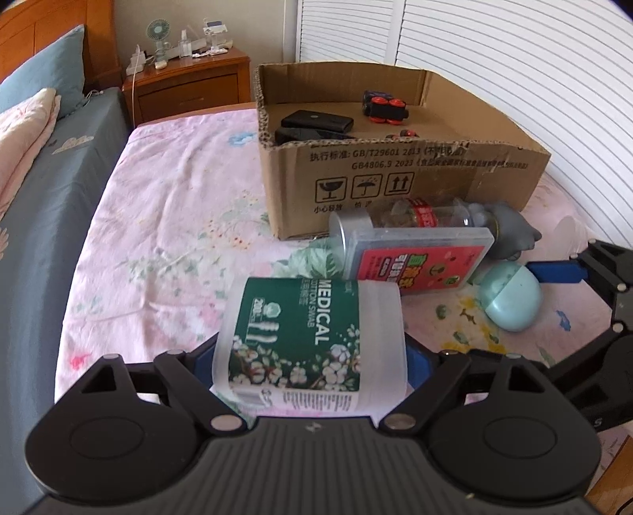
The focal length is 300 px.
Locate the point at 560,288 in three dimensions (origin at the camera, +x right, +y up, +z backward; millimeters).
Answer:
(223, -20, -195)

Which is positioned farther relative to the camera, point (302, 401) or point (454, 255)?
point (454, 255)

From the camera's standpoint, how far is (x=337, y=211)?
178mm

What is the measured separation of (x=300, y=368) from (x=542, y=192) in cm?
37.1

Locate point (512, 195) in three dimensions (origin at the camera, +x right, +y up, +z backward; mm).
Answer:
(183, 64, -219)

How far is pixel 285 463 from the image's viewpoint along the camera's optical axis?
1.87 inches

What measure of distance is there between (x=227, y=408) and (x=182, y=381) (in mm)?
19

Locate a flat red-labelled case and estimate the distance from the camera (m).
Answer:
(419, 266), 0.162 m

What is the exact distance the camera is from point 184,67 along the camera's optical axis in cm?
78.8

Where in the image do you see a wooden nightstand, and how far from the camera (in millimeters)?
(190, 79), 827 millimeters

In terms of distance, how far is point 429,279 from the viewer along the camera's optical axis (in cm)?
17.5

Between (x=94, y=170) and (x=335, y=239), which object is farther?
(x=94, y=170)

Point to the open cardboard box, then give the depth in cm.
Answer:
(396, 174), 18.1 cm

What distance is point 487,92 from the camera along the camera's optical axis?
45.7cm

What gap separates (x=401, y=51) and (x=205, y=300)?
80.8 cm

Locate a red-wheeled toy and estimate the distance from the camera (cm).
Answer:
(384, 107), 30.3 cm

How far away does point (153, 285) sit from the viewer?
0.599ft

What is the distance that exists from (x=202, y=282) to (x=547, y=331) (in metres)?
0.26

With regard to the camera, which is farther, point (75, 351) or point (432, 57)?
point (432, 57)

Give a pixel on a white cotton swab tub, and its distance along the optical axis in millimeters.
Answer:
[309, 337], 116 millimeters

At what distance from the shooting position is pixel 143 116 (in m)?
0.84

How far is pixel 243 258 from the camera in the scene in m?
0.20
